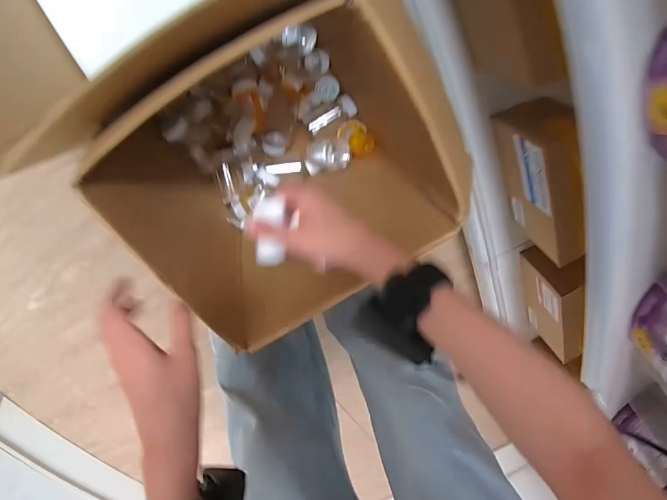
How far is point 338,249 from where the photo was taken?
1.048 feet

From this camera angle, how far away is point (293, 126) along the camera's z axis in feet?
2.142

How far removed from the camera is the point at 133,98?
1.183ft

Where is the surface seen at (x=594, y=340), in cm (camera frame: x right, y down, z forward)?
(29.7, 9.6, 40.6)

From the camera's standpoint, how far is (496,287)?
0.753m

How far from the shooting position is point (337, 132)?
71.2 centimetres

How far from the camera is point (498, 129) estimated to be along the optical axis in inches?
23.29

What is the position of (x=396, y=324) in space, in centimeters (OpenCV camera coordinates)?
(4.5, 5.2, 29.2)

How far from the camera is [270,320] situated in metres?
0.477

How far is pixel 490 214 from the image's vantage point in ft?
2.150

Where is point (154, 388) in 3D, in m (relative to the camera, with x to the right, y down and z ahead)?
(-0.118, 0.087, 0.246)

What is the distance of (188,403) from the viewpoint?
25.1cm
